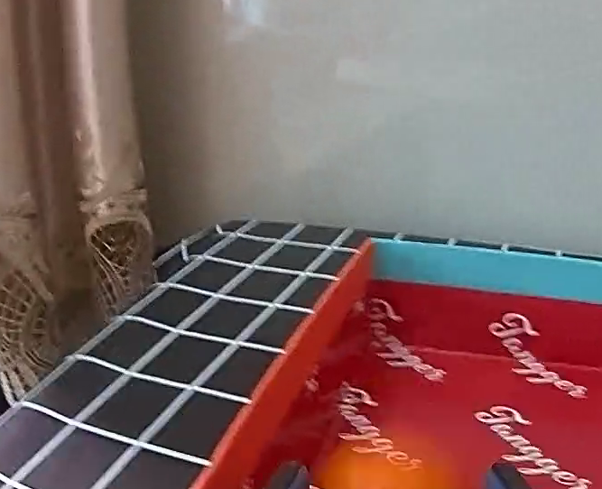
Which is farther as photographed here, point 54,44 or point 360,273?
point 54,44

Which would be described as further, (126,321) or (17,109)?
(17,109)

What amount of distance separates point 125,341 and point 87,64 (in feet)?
0.843

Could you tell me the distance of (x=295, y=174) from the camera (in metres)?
0.566

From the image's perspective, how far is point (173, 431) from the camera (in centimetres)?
28.8

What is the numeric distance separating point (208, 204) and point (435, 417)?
370 millimetres

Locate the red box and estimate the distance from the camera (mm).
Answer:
(536, 281), 308 mm

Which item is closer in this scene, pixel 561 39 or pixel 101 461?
pixel 101 461

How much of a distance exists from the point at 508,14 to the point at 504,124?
84 millimetres

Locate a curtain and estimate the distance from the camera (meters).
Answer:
[40, 55], 0.511 meters

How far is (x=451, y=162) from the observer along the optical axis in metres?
0.512

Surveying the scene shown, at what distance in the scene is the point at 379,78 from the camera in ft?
1.682

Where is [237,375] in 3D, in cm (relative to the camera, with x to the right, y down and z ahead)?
(-3.2, 6.4, 32.9)

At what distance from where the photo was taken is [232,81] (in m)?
0.561

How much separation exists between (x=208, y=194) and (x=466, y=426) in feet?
1.259

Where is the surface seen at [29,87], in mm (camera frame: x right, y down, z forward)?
(-223, -129, 510)

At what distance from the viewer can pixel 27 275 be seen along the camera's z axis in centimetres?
52.0

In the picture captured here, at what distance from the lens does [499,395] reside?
0.965 feet

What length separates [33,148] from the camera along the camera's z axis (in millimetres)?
523
